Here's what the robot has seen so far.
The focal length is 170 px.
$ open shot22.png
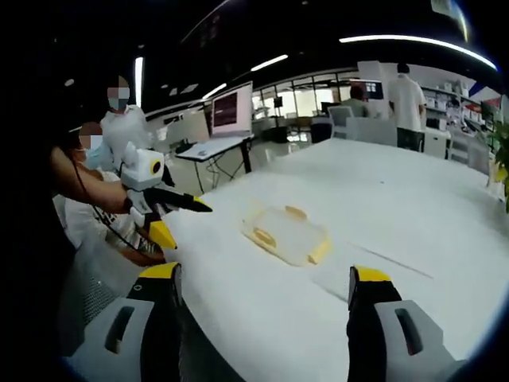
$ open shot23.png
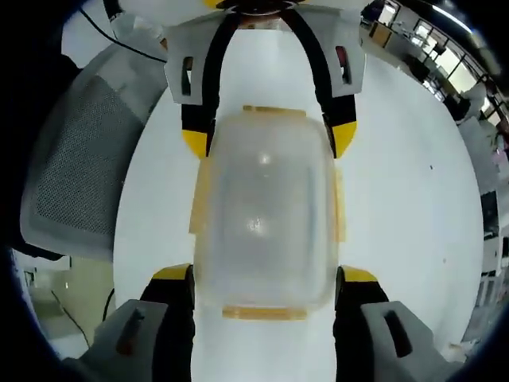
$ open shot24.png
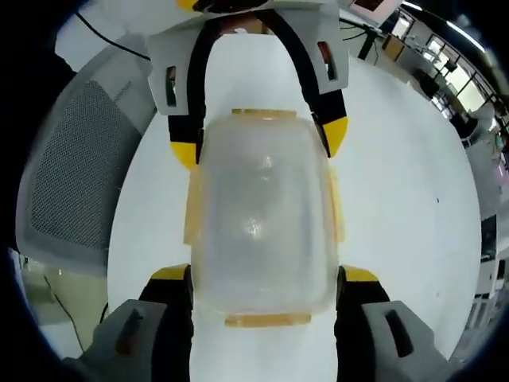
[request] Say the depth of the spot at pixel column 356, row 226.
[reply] 188 millimetres
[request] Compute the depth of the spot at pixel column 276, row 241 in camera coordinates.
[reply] 150 millimetres
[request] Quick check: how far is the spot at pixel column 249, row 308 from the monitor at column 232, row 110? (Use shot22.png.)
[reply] 778 millimetres
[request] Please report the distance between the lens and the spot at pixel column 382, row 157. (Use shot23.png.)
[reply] 222 millimetres
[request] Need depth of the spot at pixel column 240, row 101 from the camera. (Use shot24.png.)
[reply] 243 millimetres
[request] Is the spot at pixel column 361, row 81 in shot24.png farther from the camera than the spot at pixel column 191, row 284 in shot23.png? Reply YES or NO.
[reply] YES
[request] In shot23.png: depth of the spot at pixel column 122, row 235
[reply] 174 millimetres
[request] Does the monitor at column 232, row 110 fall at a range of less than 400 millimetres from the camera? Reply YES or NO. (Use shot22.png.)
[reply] NO
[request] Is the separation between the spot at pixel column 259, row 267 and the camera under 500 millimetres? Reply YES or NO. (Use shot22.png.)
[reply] YES
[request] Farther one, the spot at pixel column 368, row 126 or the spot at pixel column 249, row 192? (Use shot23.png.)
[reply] The spot at pixel column 368, row 126
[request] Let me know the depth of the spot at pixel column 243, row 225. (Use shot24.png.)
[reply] 154 millimetres
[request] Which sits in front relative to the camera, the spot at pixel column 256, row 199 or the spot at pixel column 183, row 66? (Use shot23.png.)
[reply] The spot at pixel column 183, row 66
